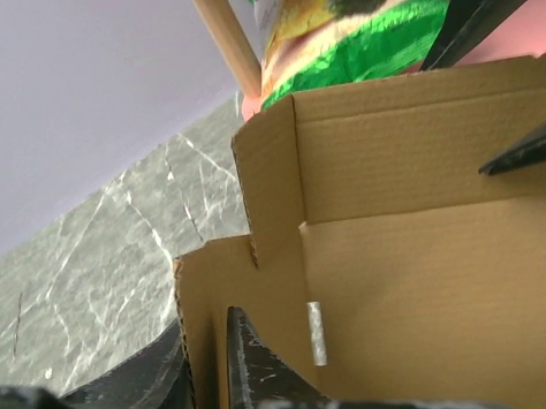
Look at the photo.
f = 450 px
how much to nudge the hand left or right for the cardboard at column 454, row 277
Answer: My estimate is 9.8 cm right.
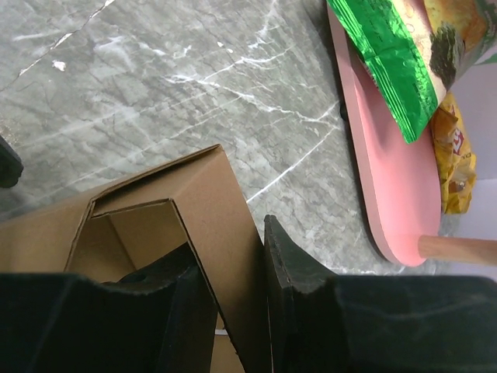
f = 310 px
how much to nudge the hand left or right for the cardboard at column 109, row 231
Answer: My estimate is 8.0 cm left.
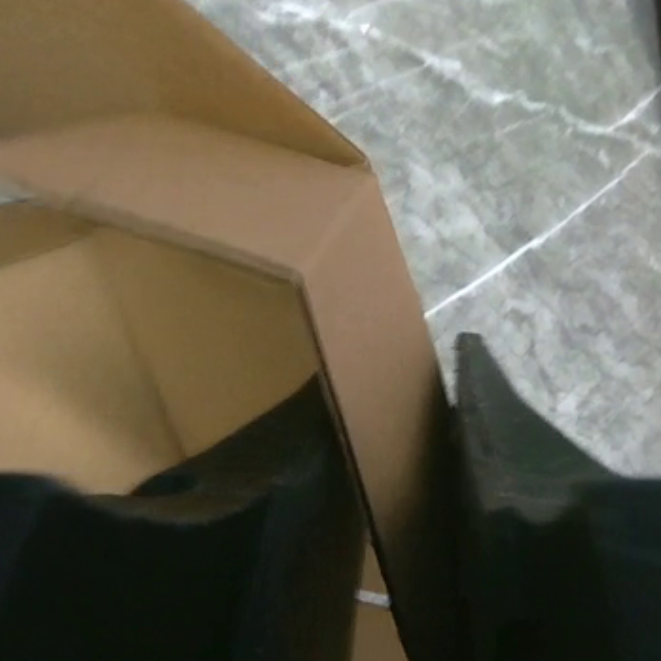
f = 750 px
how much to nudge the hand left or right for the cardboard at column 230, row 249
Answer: My estimate is 2.2 cm left.
